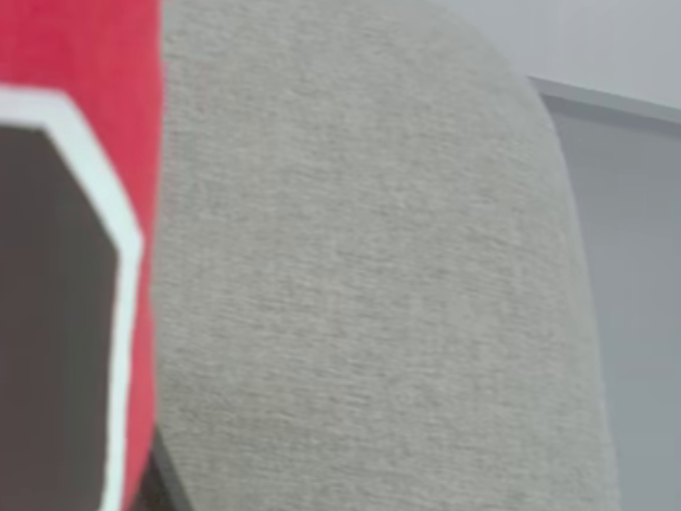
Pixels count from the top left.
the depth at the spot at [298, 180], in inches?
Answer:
12.5 in.
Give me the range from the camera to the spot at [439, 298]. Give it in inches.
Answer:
12.7 in.
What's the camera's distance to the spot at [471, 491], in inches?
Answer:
11.7 in.
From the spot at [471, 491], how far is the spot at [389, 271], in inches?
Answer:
3.1 in.
